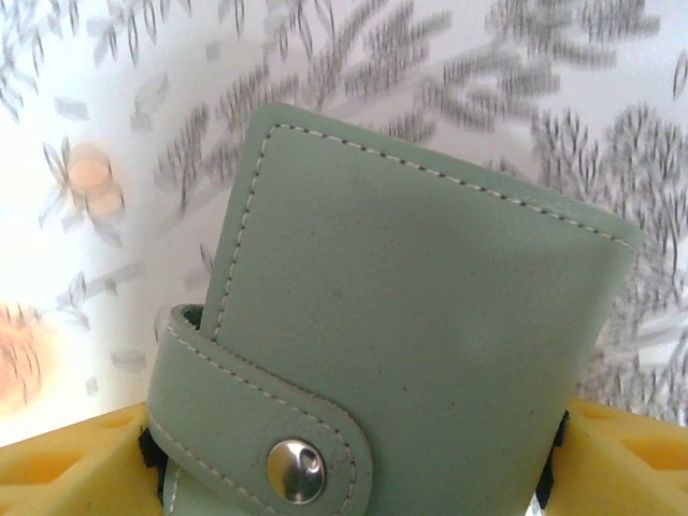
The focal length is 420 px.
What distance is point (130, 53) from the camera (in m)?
0.088

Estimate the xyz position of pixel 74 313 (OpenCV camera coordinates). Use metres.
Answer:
(-0.062, 0.013, 0.095)

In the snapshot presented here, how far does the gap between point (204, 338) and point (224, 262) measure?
13 millimetres

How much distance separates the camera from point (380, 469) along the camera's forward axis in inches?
2.57

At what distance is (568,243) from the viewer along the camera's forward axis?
6.0 cm

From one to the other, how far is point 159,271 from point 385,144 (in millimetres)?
59

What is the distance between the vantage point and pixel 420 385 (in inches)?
2.51

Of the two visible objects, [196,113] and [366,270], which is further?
[196,113]

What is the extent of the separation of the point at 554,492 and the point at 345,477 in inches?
1.82

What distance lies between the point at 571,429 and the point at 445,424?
0.028m

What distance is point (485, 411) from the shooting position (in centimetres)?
6.3

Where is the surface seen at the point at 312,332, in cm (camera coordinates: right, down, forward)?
(-0.5, 1.2, 6.6)

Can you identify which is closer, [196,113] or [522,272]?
[522,272]

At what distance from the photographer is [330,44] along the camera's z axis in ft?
0.282

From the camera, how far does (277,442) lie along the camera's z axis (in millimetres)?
65

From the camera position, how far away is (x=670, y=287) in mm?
89

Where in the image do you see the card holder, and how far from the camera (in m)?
(410,323), 0.063 m
